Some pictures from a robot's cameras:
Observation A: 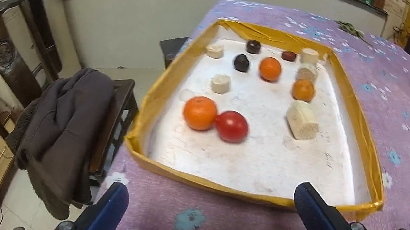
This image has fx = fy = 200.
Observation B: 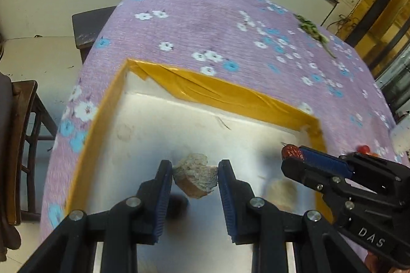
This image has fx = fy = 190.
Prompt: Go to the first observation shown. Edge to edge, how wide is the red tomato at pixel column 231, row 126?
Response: 1.2 inches

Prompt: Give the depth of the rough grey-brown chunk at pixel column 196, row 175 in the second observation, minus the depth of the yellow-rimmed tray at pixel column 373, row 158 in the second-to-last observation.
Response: -1.6 inches

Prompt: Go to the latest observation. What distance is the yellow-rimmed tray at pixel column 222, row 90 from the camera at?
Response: 7.2 inches

